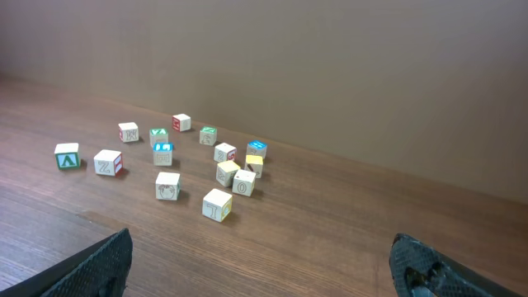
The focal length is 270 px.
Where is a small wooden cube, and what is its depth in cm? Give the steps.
Position in the image: (167, 181)
Edge pixels: (168, 172), (168, 199)
Span in pixels = 199 - 172 = 27 px
Actual span ≈ 3.8 cm
Distance = focal length × actual span / span in pixels = 270 × 3.8 / 27 = 38.0 cm
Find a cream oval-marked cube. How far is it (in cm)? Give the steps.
Position in the image: (215, 209)
Edge pixels: (203, 199), (230, 210)
Span in pixels = √((230 - 203)² + (210 - 199)²) = 29 px
Actual span ≈ 4.1 cm
Distance = focal length × actual span / span in pixels = 270 × 4.1 / 29 = 38.2 cm
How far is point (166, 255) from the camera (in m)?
0.305
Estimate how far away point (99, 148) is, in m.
0.490
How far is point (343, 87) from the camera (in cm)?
56.0
